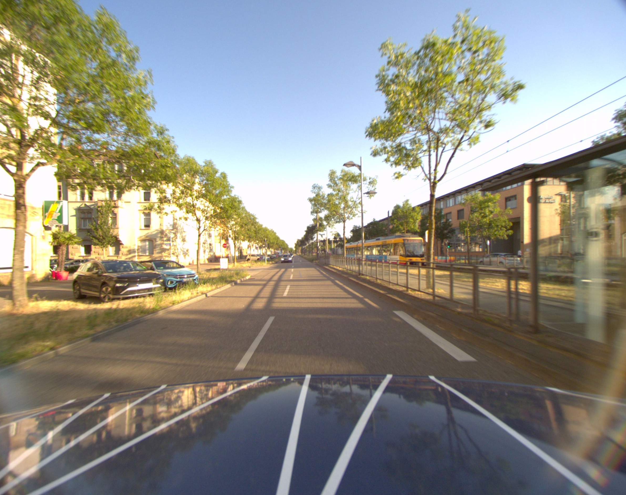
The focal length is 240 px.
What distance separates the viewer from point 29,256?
48.5 feet

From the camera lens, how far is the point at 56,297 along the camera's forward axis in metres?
11.0

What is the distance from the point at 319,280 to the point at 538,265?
10.7m

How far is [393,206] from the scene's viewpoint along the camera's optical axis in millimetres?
34785

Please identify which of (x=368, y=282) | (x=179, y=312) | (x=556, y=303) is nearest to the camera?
(x=179, y=312)

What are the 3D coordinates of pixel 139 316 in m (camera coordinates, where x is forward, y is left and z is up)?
(5.96, 4.41, -1.76)

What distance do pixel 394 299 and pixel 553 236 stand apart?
43.9 meters

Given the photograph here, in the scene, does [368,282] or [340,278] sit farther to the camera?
[340,278]

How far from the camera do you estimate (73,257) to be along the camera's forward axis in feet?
101

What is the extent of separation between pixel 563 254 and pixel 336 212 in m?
36.6

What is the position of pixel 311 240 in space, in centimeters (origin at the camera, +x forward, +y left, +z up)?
(6830, 64, 195)

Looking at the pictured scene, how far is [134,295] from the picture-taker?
877 cm

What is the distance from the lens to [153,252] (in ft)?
105

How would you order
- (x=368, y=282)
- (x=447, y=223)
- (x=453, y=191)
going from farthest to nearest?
(x=453, y=191) > (x=447, y=223) > (x=368, y=282)

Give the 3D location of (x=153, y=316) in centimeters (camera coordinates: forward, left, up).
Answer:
(633, 429, -184)

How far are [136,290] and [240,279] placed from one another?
21.3 ft

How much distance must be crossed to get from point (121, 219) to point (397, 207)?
36957mm

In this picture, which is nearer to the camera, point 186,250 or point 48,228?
point 48,228

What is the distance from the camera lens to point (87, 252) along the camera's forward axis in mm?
32421

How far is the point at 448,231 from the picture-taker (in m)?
44.7

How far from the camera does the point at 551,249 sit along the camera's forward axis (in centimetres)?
3602

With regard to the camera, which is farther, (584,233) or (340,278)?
(340,278)

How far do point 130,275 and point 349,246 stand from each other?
123ft
